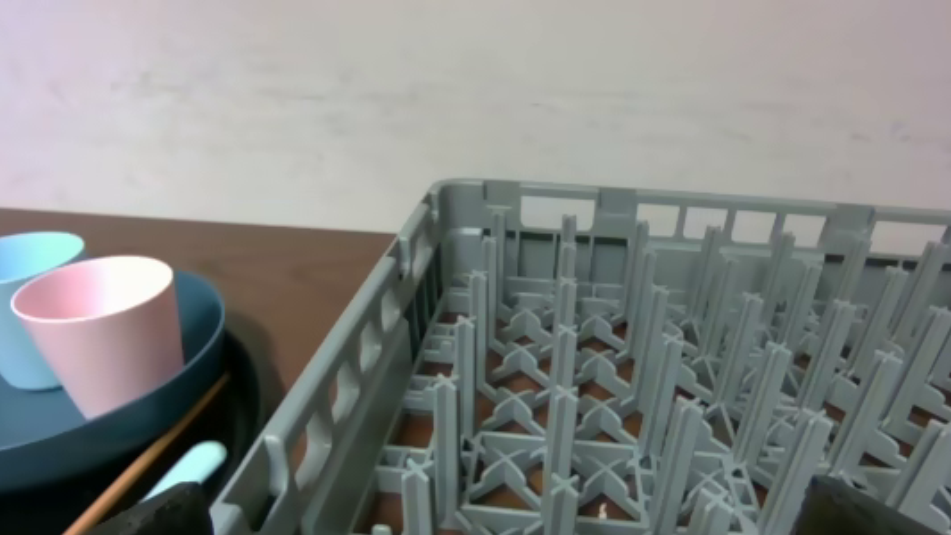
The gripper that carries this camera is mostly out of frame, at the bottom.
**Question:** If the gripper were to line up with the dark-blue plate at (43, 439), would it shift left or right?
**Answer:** left

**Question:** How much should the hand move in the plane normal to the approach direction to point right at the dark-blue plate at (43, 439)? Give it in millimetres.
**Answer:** 219 mm left and 93 mm down

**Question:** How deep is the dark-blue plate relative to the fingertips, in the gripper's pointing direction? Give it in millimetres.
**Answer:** 149 mm

